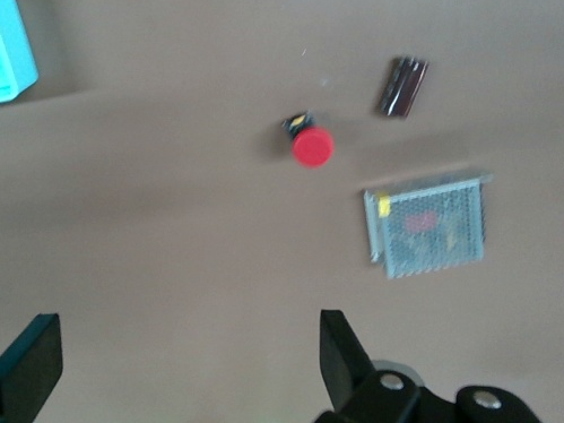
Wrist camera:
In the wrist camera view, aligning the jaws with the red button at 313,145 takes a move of 98 millimetres right and 51 millimetres up.
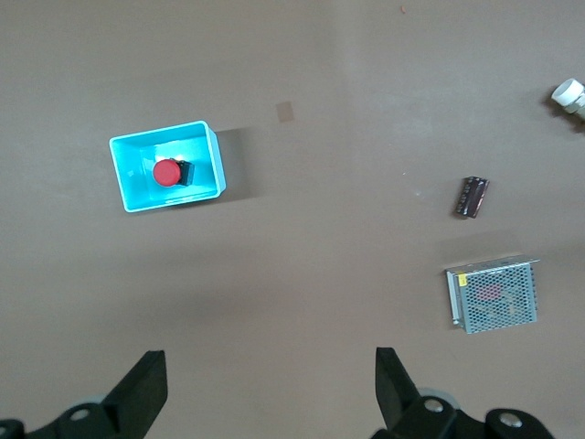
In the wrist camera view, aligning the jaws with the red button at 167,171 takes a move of 169 millimetres left and 106 millimetres up.
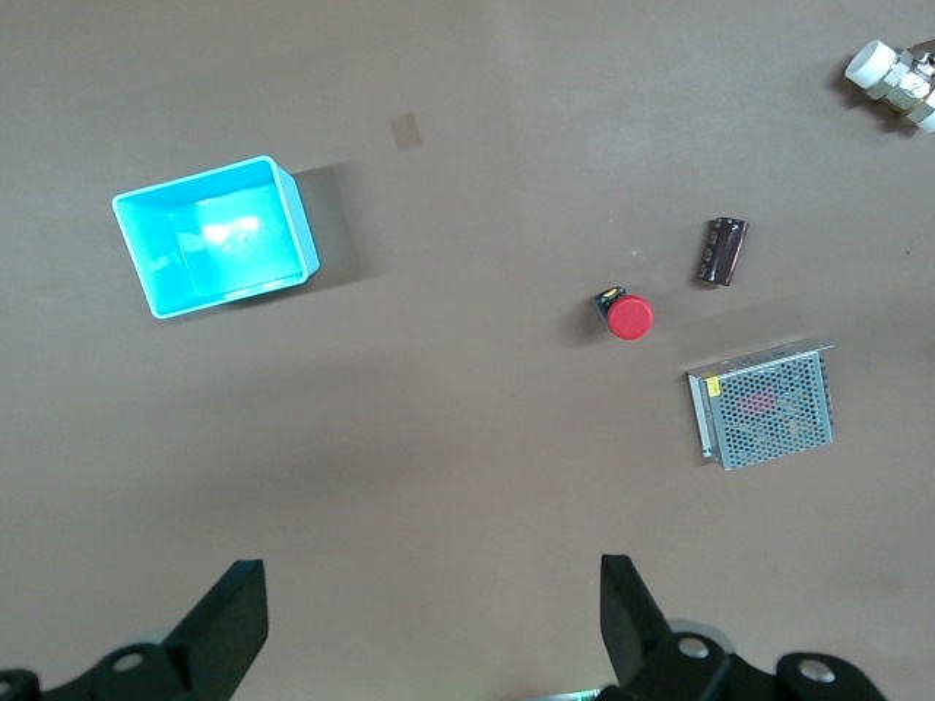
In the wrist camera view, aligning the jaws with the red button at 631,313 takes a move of 148 millimetres right and 71 millimetres up.
